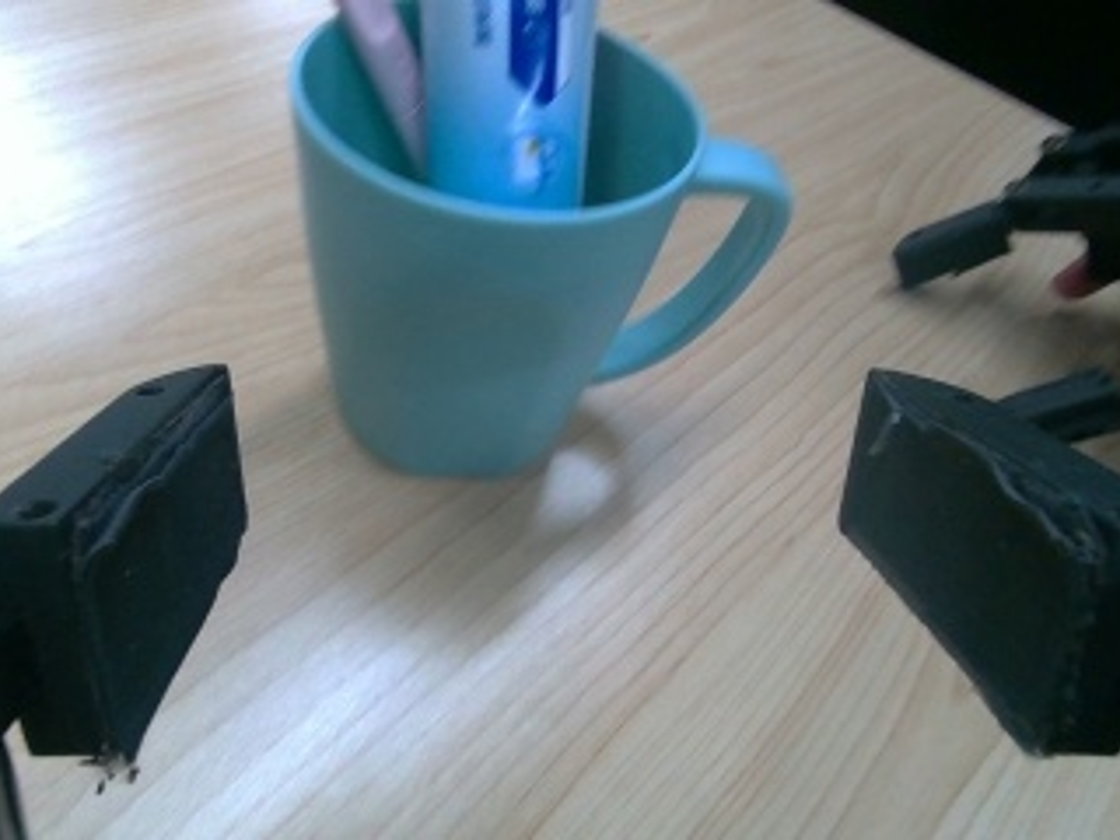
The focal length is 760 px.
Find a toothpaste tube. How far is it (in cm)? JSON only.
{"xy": [509, 47], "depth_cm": 15.3}
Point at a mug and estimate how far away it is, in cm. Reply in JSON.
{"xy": [477, 292], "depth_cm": 15.4}
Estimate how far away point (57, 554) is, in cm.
6.4
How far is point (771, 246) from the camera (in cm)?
18.7
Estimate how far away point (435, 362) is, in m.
0.17
